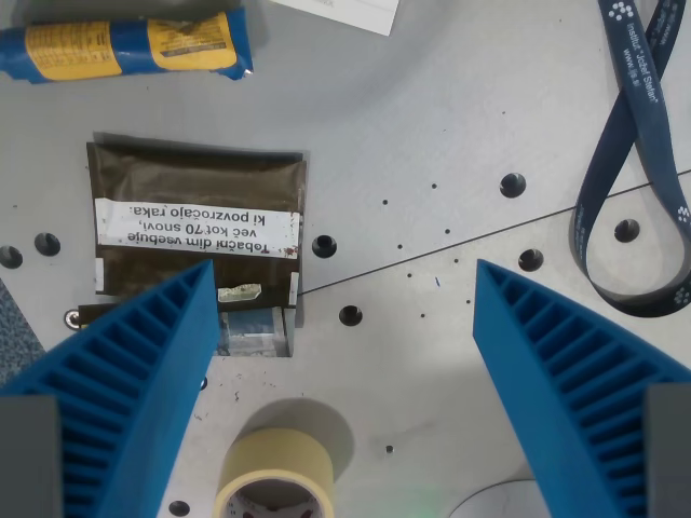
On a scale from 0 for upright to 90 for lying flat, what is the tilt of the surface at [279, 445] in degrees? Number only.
1
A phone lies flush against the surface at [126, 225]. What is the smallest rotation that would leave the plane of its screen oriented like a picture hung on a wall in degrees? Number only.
82
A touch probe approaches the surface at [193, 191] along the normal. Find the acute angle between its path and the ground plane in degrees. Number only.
85
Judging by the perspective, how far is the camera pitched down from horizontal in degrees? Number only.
67
